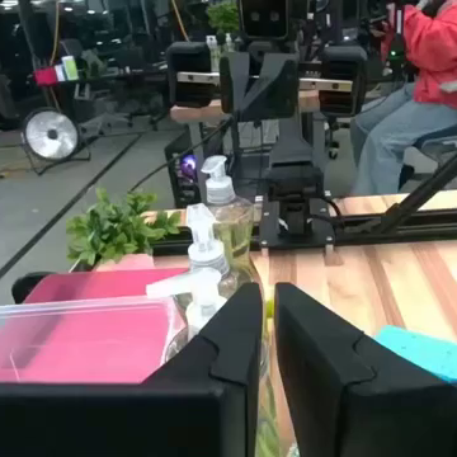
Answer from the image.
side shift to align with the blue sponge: 20.2 cm to the right
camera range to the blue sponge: 39.7 cm
